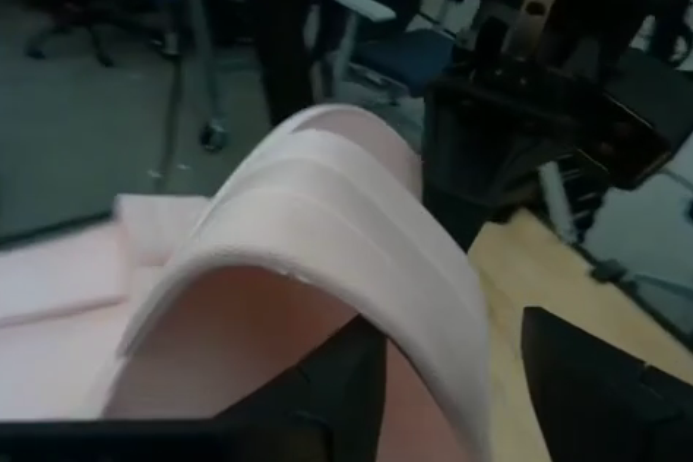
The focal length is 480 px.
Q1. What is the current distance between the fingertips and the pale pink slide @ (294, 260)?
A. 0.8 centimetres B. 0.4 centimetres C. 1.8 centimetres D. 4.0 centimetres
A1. D. 4.0 centimetres

